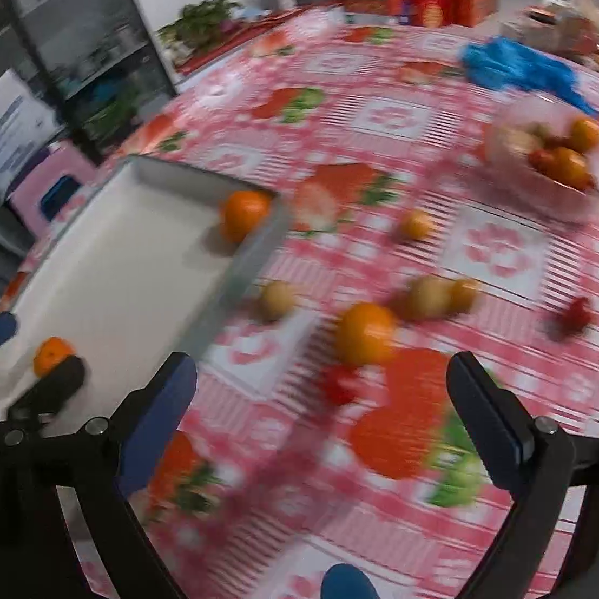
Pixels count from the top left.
Q1. Do you know how wide the fruit at column 366, row 329 is?
A1. 3.0 cm

Q2. In the actual world, the fruit at column 366, row 329 is how far from the tray at column 140, row 280?
A2. 19.1 cm

Q3. Compare the tray at column 140, row 280 with the fruit at column 366, row 329: which one is closer to the camera?
A3. the fruit

